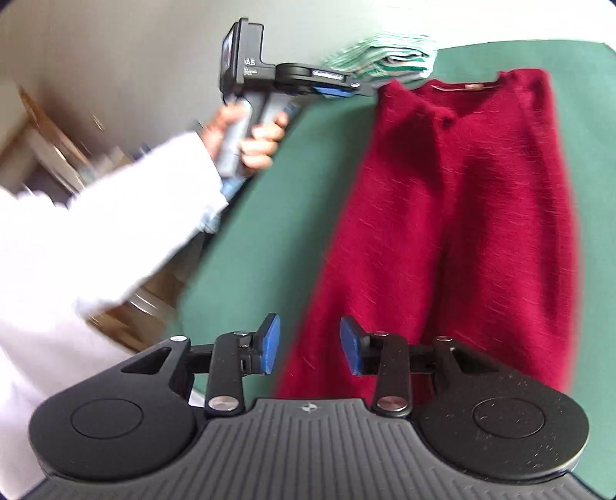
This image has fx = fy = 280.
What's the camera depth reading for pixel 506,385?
2.1 inches

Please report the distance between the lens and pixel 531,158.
7.7 inches

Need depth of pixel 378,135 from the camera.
12.9 inches

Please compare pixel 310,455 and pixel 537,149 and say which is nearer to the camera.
pixel 310,455

